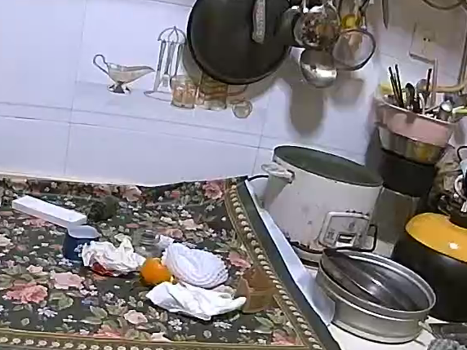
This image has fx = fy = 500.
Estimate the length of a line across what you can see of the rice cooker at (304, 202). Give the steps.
Actual size ~ 22.8 cm
Endpoints: (264, 190), (370, 223)
Size in the image = sqrt((370 - 264)**2 + (223 - 190)**2) = 111 px
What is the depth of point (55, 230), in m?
0.935
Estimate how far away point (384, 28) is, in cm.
103.1
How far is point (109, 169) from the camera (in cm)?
110.6
